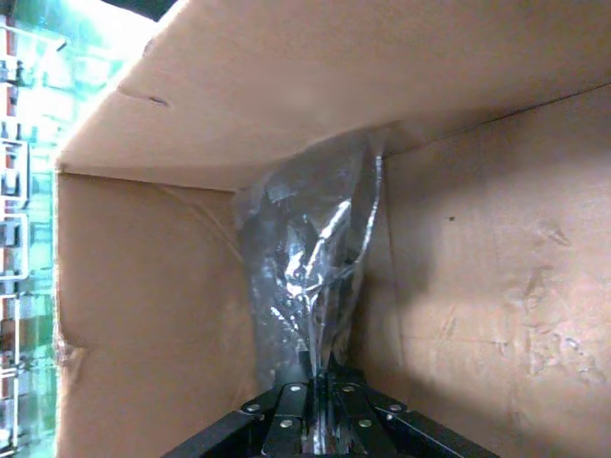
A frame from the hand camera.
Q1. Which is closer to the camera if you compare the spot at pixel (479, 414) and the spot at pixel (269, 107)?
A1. Of the two, the spot at pixel (479, 414) and the spot at pixel (269, 107), the one nearest the camera is the spot at pixel (269, 107).

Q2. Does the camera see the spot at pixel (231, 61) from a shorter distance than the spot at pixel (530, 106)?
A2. yes

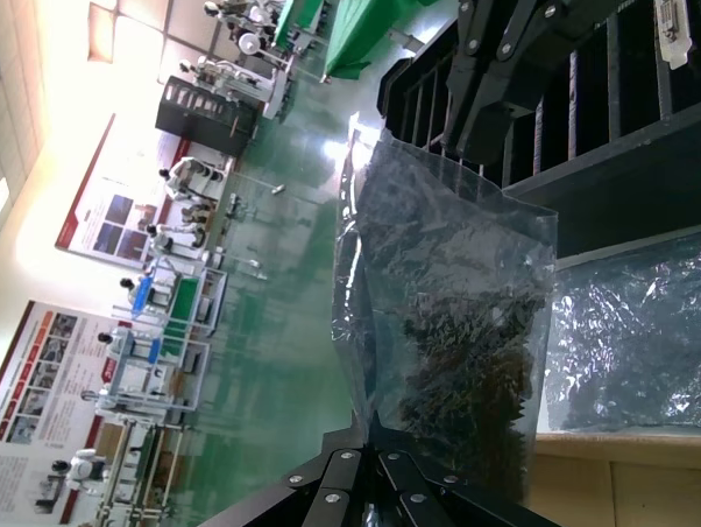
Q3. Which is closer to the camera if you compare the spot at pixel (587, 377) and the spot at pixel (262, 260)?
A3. Of the two, the spot at pixel (587, 377) and the spot at pixel (262, 260), the one nearest the camera is the spot at pixel (587, 377).

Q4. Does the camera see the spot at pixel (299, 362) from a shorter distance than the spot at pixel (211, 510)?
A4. yes

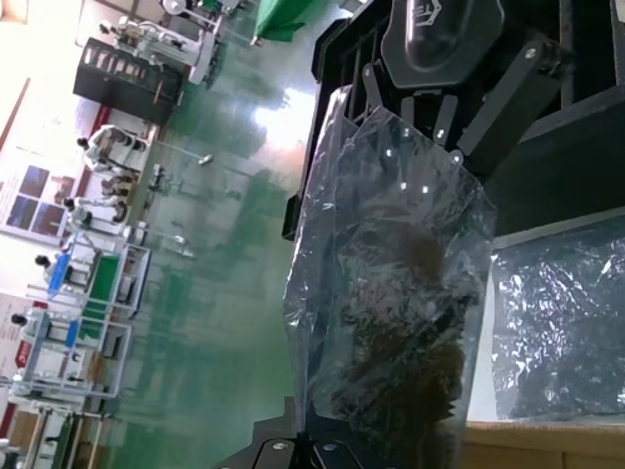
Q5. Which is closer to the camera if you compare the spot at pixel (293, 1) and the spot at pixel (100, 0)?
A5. Of the two, the spot at pixel (293, 1) and the spot at pixel (100, 0), the one nearest the camera is the spot at pixel (293, 1).

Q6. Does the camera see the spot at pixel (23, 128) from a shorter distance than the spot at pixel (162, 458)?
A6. no

